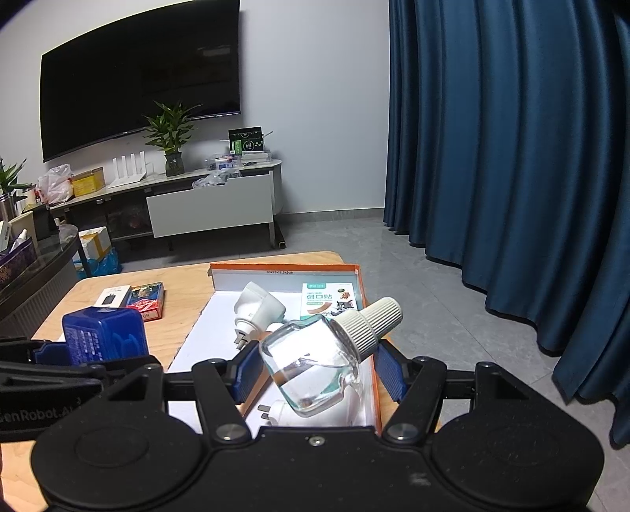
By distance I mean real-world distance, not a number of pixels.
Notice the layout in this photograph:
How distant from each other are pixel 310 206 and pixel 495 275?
1184 millimetres

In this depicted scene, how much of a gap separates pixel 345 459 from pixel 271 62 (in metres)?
1.760

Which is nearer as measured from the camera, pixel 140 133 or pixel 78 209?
pixel 78 209

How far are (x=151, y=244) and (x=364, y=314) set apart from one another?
177.8cm

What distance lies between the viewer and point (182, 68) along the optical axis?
45.34 inches

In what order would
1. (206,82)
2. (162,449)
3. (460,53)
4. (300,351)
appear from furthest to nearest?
(206,82) > (460,53) > (300,351) > (162,449)

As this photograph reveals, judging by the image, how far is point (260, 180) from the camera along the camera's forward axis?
1220 millimetres

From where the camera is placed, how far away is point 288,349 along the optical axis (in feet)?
0.377

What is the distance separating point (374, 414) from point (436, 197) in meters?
1.237

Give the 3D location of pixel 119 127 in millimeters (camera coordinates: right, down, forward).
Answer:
(-1124, -851, 1214)

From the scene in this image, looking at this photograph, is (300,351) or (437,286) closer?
(300,351)

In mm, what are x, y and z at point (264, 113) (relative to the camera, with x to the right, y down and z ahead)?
(-301, -921, 1437)

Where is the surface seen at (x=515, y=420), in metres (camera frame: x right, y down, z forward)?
(0.047, 0.033, 0.051)

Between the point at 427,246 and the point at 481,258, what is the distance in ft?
1.163

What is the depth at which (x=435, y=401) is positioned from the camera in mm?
68

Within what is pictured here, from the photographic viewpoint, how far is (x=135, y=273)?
1.631 feet

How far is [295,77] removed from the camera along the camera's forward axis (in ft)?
4.438

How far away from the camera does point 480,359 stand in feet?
2.518

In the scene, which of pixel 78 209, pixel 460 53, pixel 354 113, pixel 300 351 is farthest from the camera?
pixel 354 113

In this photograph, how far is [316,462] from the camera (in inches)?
1.86

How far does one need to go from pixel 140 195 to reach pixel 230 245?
56.0 cm

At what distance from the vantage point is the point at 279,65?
1300 mm
